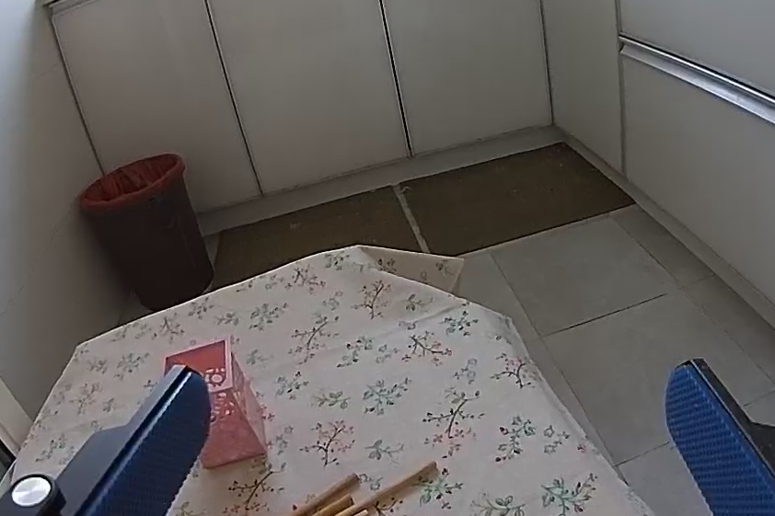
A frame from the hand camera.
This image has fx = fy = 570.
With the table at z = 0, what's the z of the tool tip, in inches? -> 13.0 inches
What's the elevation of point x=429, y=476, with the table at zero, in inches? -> 0.0 inches
